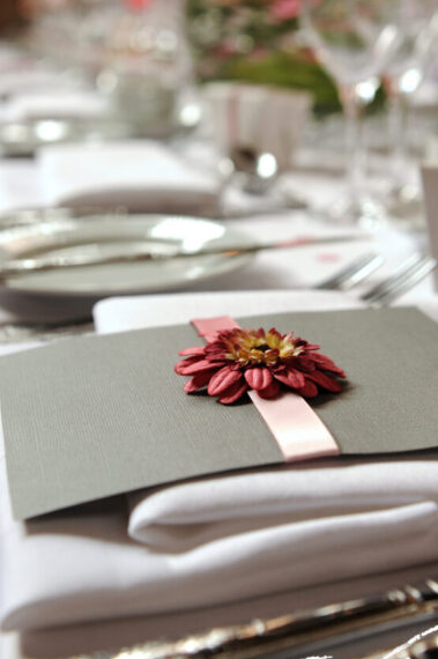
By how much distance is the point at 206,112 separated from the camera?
120 centimetres

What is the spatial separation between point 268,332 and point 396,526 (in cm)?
14

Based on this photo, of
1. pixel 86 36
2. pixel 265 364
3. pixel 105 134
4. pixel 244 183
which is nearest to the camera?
pixel 265 364

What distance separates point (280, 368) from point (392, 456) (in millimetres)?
70

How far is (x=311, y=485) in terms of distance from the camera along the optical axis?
34cm

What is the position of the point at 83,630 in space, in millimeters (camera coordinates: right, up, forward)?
(-43, -97, 306)

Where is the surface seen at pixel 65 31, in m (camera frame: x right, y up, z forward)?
(-0.48, 0.94, 2.97)

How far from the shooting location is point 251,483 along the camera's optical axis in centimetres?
34

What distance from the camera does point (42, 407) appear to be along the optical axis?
0.40m

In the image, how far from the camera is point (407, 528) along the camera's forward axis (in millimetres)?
331

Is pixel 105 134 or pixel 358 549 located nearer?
pixel 358 549

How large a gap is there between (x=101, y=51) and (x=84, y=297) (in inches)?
72.6

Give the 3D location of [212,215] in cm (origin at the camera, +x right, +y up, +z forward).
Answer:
(-1, 11, 90)

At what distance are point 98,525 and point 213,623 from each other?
53mm

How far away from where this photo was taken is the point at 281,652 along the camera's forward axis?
11.6 inches

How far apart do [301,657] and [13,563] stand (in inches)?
3.9

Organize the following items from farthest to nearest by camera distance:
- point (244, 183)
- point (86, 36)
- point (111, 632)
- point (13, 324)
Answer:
point (86, 36), point (244, 183), point (13, 324), point (111, 632)

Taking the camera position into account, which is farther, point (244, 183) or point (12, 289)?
point (244, 183)

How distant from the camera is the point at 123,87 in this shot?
153 cm

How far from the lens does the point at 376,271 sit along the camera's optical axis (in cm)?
72

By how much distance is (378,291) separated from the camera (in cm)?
66

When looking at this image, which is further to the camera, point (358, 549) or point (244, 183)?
point (244, 183)

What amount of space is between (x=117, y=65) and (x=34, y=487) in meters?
1.75
